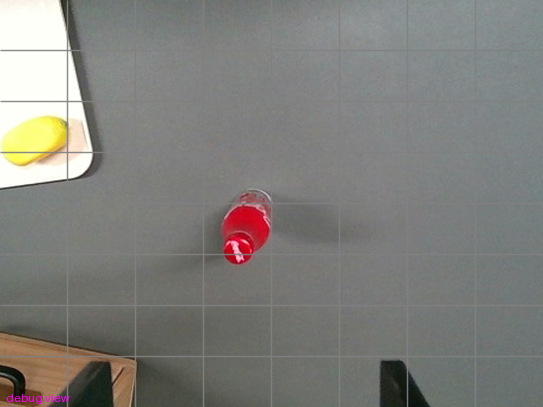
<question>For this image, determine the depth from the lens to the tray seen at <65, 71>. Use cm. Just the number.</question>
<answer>55.9</answer>
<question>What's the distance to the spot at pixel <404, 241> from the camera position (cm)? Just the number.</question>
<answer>59.9</answer>
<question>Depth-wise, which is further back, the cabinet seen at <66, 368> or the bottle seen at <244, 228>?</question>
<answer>cabinet</answer>
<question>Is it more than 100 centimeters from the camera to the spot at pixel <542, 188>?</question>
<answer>no</answer>
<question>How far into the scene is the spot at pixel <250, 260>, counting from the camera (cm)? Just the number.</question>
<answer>60.6</answer>
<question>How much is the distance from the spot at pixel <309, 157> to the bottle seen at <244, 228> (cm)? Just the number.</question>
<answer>17.5</answer>
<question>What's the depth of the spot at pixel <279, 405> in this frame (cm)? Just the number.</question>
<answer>65.0</answer>
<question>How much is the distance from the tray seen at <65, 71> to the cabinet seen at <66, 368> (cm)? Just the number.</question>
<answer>37.6</answer>
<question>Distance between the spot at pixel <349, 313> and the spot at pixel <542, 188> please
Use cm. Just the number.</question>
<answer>29.7</answer>
